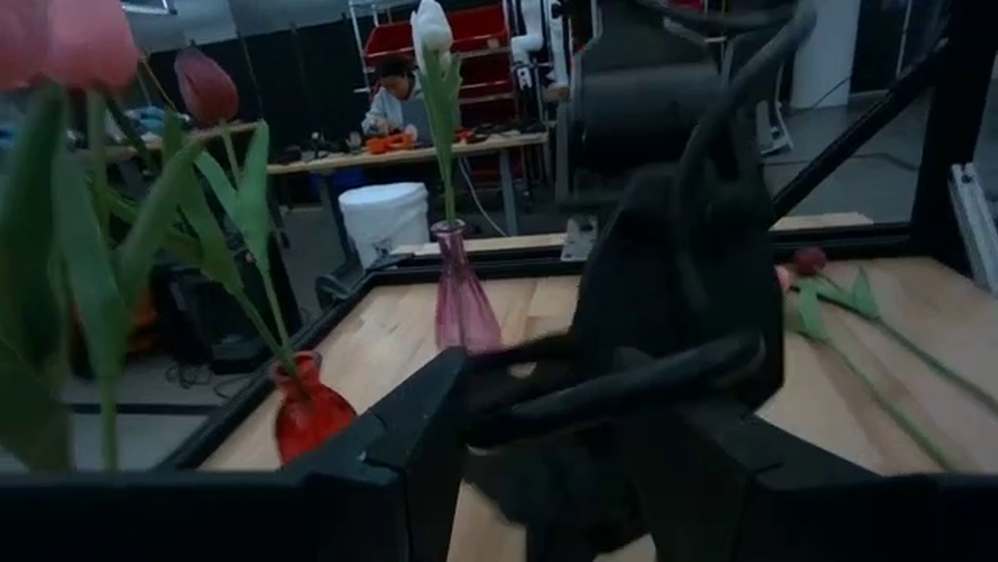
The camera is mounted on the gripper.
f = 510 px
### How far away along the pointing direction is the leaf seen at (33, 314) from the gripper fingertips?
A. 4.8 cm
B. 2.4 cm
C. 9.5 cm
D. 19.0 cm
B

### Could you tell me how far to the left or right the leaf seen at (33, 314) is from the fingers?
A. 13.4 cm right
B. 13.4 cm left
B

